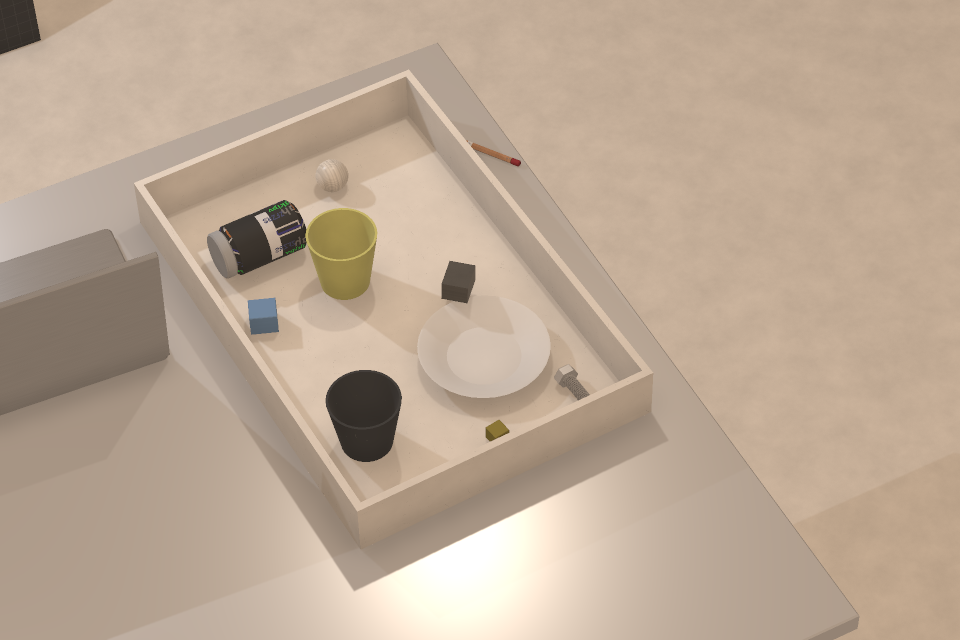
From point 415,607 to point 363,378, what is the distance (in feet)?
0.97

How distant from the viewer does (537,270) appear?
3.34 metres

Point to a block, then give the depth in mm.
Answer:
(263, 316), 3276 mm

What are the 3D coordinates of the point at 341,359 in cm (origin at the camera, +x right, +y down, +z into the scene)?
(-17.1, 4.9, 326.9)

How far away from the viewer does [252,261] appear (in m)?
3.33

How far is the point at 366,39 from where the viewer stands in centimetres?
461.6

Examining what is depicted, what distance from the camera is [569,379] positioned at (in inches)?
126.69

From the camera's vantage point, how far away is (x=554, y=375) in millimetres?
3247

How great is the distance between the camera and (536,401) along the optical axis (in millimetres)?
3221

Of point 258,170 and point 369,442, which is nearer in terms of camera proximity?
point 369,442

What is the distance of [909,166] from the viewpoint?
4.40m

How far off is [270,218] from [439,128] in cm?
27.0

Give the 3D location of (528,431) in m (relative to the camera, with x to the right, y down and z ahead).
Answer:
(0.057, 0.130, 3.101)

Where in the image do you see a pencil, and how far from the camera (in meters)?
(495, 154), 3.486 meters

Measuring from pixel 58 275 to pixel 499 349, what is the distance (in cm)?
57.1

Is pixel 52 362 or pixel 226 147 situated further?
pixel 226 147

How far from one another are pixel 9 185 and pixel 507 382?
146.0cm

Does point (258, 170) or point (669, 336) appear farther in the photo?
point (669, 336)

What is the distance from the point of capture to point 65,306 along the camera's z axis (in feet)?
10.17
